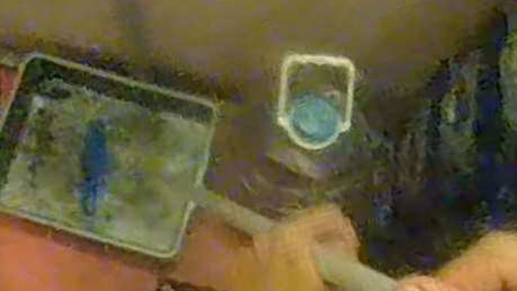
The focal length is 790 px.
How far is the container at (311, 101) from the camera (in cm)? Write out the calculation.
Opposite edges: (316, 53), (316, 150)
Real size ≈ 14.0 cm
Apparent size = 150 − 53 = 97 px
Depth = focal length × real size / apparent size = 790 × 14.0 / 97 = 114.0 cm
